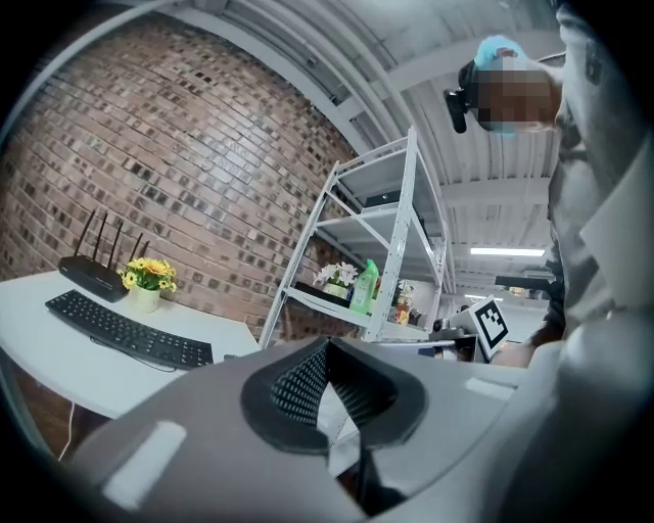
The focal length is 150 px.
The depth at the spot at pixel (281,123) is 78 cm.
The spot at pixel (423,279) has a depth from the camera of 107 cm.
From the lens, the spot at pixel (309,187) is about 97 cm away.
Taking depth into account, the spot at pixel (309,187) and the spot at pixel (240,312) are 86 cm apart.
Between the spot at pixel (240,312) and the spot at pixel (357,173), the one that comes first in depth is the spot at pixel (240,312).
From the camera's viewpoint, the closer of the spot at pixel (349,250) and the spot at pixel (302,332) is the spot at pixel (302,332).
